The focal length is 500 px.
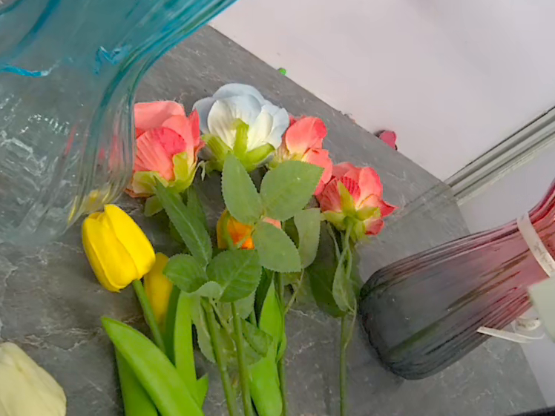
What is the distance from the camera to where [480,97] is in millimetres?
808

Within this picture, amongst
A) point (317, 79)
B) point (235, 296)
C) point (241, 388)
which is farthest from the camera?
point (317, 79)

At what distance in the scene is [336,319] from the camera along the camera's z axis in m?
0.457

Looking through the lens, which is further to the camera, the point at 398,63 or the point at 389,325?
the point at 398,63

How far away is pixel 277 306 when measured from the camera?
375 millimetres

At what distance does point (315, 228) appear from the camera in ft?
1.463

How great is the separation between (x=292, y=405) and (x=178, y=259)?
0.488ft

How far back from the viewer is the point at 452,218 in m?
0.850

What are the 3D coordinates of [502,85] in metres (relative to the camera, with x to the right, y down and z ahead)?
(0.353, -0.180, 0.800)

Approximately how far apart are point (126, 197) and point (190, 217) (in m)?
0.046

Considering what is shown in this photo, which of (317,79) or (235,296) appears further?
(317,79)

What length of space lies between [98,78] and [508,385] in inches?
25.68

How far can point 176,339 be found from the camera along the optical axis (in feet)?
0.893

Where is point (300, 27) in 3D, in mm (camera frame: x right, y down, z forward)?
(29, -217, 642)

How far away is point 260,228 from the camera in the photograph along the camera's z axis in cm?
36.9

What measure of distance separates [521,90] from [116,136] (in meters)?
0.754

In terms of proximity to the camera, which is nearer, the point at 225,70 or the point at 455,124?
the point at 225,70

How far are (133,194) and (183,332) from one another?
0.094m

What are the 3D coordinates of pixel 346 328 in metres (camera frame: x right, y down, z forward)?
(0.062, 0.102, 0.454)

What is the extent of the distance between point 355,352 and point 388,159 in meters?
0.382

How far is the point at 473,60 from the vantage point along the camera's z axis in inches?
29.45

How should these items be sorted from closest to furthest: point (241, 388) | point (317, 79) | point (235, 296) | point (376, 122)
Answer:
1. point (241, 388)
2. point (235, 296)
3. point (317, 79)
4. point (376, 122)

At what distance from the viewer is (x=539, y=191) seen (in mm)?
866
